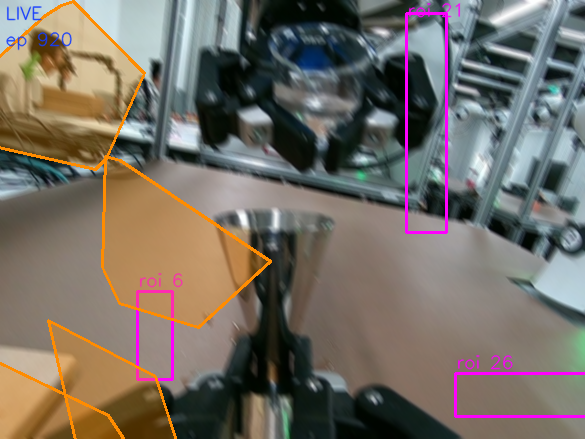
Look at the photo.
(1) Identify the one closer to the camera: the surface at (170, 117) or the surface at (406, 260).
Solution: the surface at (406, 260)
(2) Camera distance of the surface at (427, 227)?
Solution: around 1070 mm
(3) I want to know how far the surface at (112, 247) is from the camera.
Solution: around 470 mm
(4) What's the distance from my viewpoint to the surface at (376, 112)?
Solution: around 221 mm
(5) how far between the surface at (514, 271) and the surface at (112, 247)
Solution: around 804 mm
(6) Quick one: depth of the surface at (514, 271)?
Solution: around 789 mm
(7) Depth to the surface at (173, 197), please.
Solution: around 771 mm
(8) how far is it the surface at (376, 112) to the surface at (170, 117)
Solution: around 1099 mm
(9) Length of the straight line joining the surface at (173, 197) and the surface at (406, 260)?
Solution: around 508 mm
